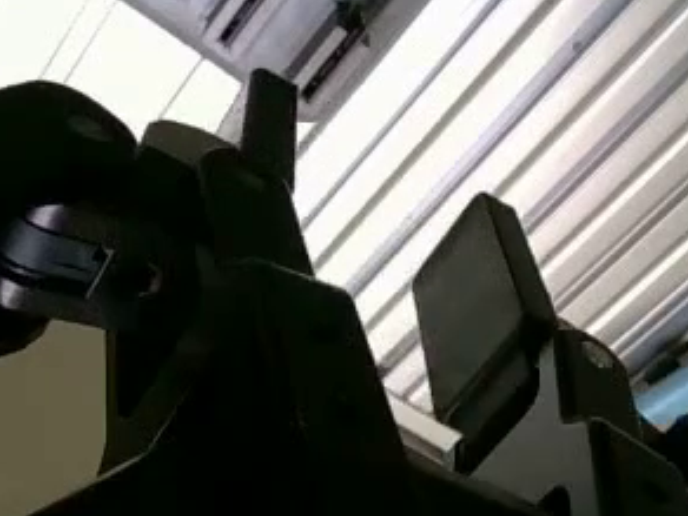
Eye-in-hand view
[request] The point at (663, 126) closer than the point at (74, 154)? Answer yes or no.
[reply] No
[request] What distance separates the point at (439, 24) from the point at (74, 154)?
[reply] 27.4 cm
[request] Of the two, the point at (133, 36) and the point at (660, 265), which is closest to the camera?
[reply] The point at (133, 36)
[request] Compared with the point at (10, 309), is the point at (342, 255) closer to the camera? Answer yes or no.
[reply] No
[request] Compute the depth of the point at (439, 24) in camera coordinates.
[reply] 35.5 cm
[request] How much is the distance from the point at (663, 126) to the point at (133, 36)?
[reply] 21.5 cm
